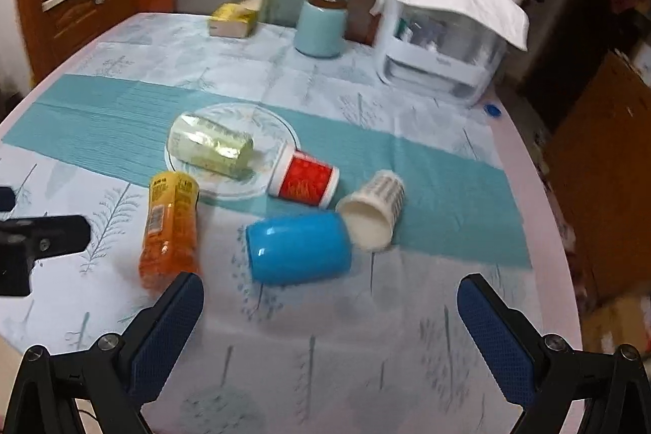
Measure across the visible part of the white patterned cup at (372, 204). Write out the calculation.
Actual size ≈ 6.6 cm
Opposite edges: (360, 188), (393, 233)
Size in pixels = √((393 − 360)² + (233 − 188)²) = 56 px
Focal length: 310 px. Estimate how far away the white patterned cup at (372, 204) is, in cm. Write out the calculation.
Distance = focal length × actual size ÷ size in pixels = 310 × 6.6 ÷ 56 = 36.5 cm
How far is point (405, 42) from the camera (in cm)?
57.2
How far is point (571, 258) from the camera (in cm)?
159.2
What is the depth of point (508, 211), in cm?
50.1
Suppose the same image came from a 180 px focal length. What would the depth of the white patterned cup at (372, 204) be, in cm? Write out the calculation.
Distance = focal length × actual size ÷ size in pixels = 180 × 6.6 ÷ 56 = 21.2 cm
